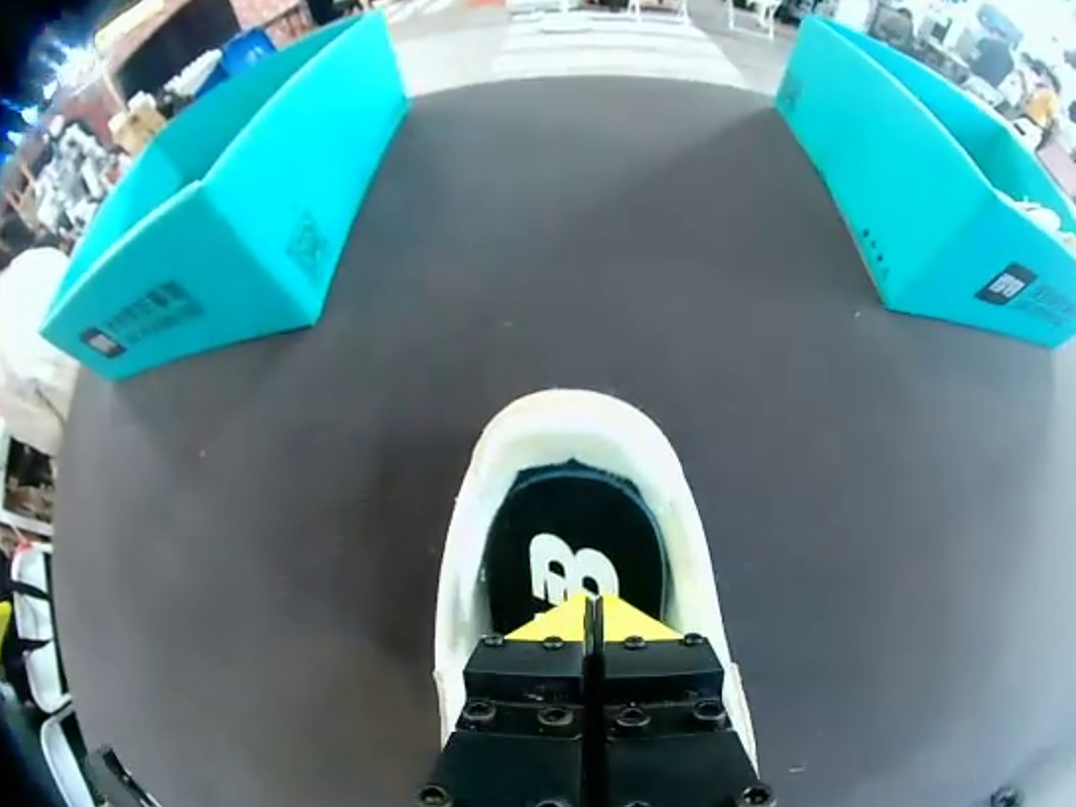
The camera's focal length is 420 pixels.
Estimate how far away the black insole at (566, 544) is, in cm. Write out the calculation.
Real span ~ 5.2 cm
Edge pixels: (484, 552), (660, 536)
Span in pixels = sqrt((660 - 484)**2 + (552 - 536)**2) = 177 px
Depth = focal length * real span / span in pixels = 420 * 5.2 / 177 = 12.3 cm
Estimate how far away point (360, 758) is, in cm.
16.0
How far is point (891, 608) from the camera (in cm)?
19.4
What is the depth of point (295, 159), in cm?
16.3
